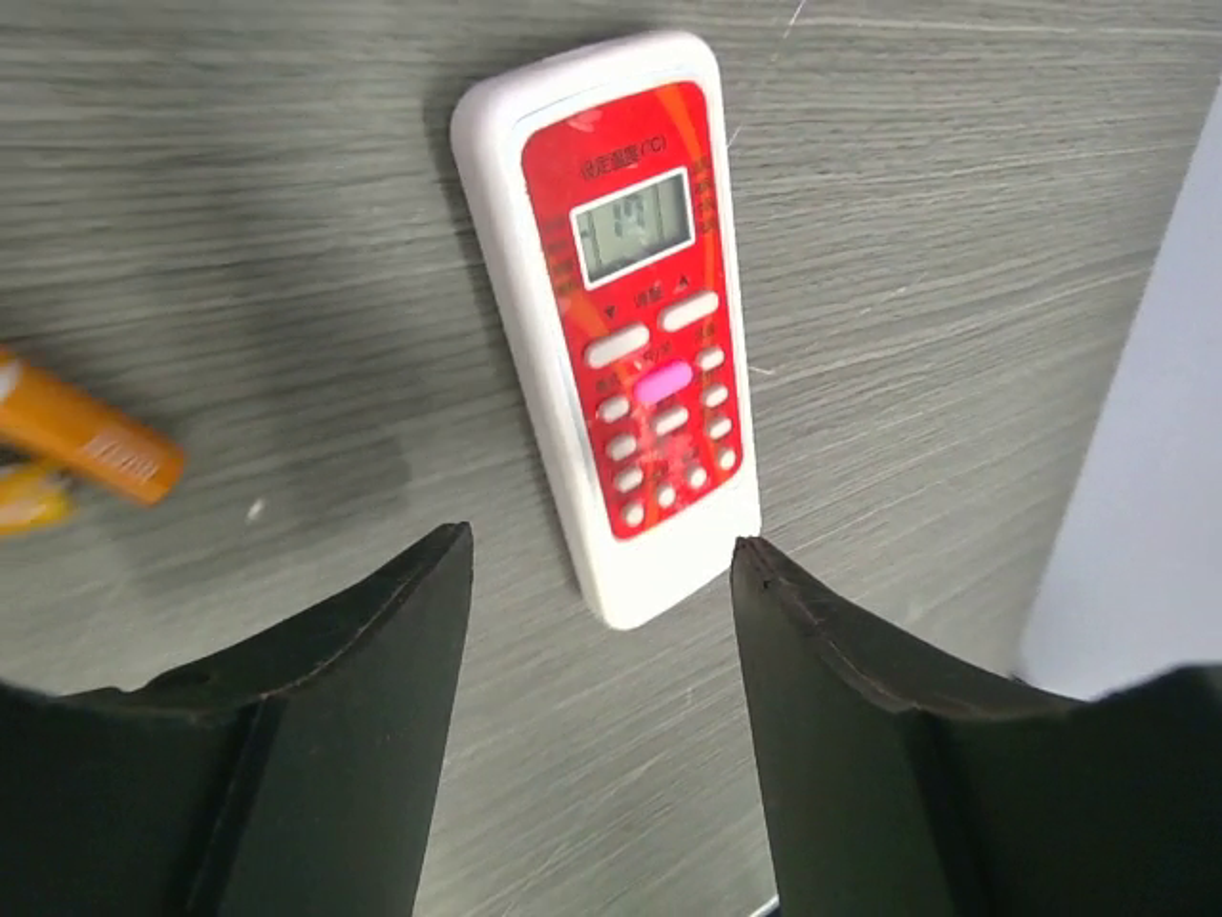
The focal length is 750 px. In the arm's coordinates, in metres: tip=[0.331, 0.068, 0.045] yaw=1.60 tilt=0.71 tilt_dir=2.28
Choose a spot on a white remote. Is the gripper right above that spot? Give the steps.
White remote: pixel (592, 157)
Going straight down, the gripper lands at: (520, 480)
Offset right in the picture ≈ 0.008 m
Offset up in the picture ≈ 0.072 m
Picture right, in the arm's axes = (cos(yaw), sin(yaw)) = (cos(1.60), sin(1.60)) = (-0.029, 1.000)
Picture up, in the arm's axes = (-sin(yaw), cos(yaw)) = (-1.000, -0.029)
Move = offset right × picture right + offset up × picture up = 0.008 × (-0.029, 1.000) + 0.072 × (-1.000, -0.029) = (-0.072, 0.006) m
Goal = tip + move = (0.331, 0.068) + (-0.072, 0.006) = (0.259, 0.074) m
Distance to move = √((-0.072)² + 0.006²) = 0.072 m
Lined up (within 0.02 m)? 0.072 ≥ 0.02, so no
